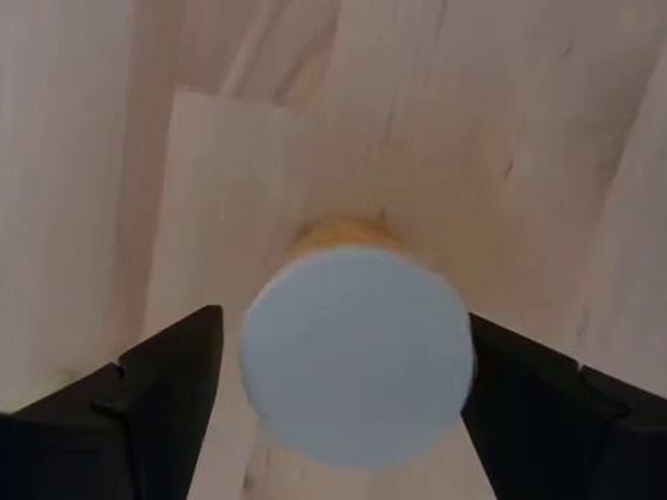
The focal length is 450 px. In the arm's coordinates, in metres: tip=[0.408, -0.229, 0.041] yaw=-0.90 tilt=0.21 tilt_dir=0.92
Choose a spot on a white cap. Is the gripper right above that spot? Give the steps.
White cap: pixel (352, 353)
Where the gripper would land: (339, 332)
Offset right in the picture ≈ 0.001 m
Offset up in the picture ≈ 0.004 m
Picture right, in the arm's axes = (cos(yaw), sin(yaw)) = (cos(-0.90), sin(-0.90)) = (0.622, -0.783)
Picture up, in the arm's axes = (-sin(yaw), cos(yaw)) = (0.783, 0.622)
Move = offset right × picture right + offset up × picture up = 0.001 × (0.622, -0.783) + 0.004 × (0.783, 0.622) = (0.004, 0.002) m
New position = tip + move = (0.408, -0.229) + (0.004, 0.002) = (0.412, -0.227) m
Length of the move = √(0.004² + 0.002²) = 0.004 m
Lined up (within 0.02 m)? 0.004 < 0.02, so yes
